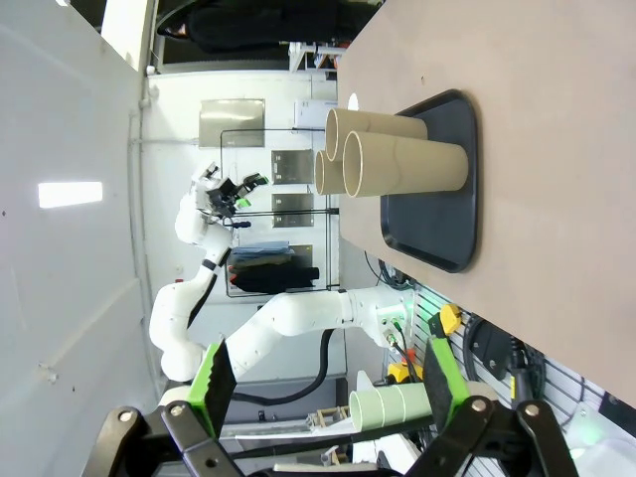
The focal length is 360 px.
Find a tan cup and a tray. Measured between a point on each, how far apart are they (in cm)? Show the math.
Tan cup: at (383, 164), depth ≈ 42.3 cm
Tray: at (429, 226), depth ≈ 57.6 cm
Gap across the image ≈ 12.2 cm
Depth gap = 57.6 - 42.3 = 15.3 cm
Distance = √(gap across the image² + depth gap²) = √(12.2² + 15.3²) = 19.6 cm
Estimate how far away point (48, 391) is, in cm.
177.3
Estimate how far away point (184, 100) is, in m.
3.930
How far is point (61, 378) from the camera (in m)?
1.976
